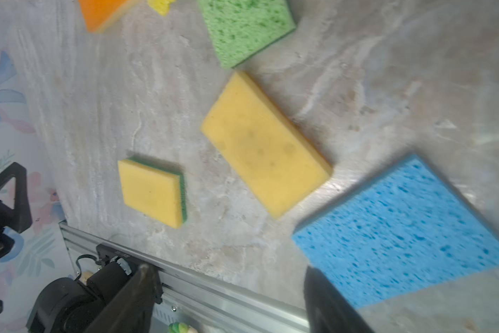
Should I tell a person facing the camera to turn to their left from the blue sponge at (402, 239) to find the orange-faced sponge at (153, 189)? no
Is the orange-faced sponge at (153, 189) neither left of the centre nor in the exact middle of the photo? no
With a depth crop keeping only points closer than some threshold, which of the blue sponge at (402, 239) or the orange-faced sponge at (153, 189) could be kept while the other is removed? the blue sponge
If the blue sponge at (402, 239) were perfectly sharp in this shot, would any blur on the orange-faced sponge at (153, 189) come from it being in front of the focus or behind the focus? behind the focus
